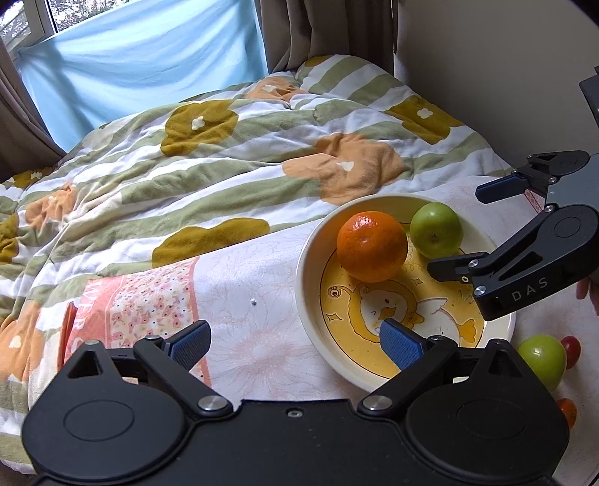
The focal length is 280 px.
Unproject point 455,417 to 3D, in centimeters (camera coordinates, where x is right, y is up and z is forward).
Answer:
(3.8, -3.7, 5.0)

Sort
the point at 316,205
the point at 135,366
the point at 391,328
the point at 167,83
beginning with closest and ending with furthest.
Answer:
1. the point at 135,366
2. the point at 391,328
3. the point at 316,205
4. the point at 167,83

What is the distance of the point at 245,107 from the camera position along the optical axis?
27.95 inches

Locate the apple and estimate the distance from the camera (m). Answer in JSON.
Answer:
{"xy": [436, 229], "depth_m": 0.220}

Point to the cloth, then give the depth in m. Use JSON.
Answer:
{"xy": [239, 295], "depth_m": 0.259}

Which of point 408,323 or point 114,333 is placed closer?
point 408,323

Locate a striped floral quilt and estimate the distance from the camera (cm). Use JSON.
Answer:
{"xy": [224, 175], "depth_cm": 63.8}

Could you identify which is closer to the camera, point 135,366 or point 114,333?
point 135,366

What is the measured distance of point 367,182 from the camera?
1.895 feet

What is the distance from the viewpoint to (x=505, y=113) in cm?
63.7

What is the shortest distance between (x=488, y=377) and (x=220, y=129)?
0.794 metres

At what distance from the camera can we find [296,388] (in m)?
0.206

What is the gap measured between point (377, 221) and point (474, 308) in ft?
0.410

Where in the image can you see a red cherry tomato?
[571,345]

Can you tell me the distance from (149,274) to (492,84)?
43.04 inches

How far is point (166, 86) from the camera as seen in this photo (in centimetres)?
102.8

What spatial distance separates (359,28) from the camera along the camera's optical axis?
2.971ft

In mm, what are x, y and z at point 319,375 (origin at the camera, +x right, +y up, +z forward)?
(19, -93, 210)

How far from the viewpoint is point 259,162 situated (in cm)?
65.5

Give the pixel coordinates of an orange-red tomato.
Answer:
(566,409)

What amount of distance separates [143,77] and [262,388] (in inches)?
54.72

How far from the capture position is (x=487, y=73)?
0.616m

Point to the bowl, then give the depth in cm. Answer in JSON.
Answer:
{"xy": [308, 261], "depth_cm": 23.6}
